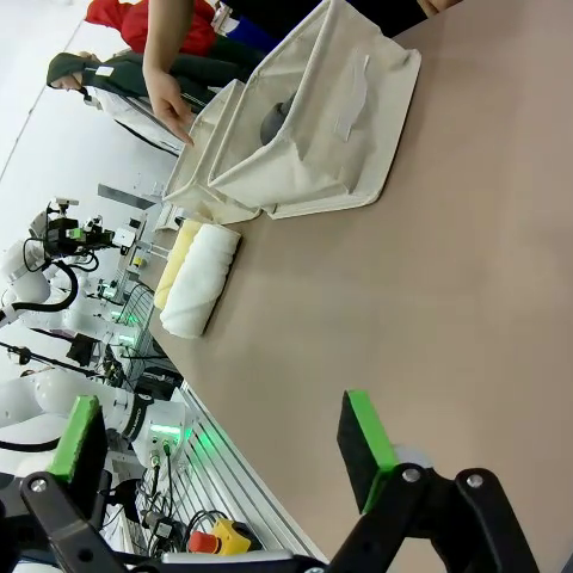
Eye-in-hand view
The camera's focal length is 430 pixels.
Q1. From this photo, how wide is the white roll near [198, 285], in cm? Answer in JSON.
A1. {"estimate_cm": 8}

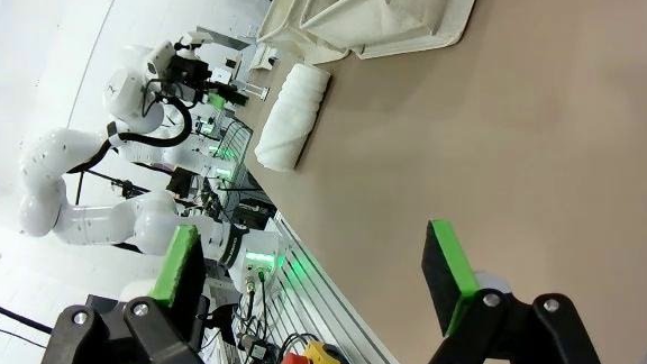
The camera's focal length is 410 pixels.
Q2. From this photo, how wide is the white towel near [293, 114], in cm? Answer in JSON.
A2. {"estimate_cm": 8}

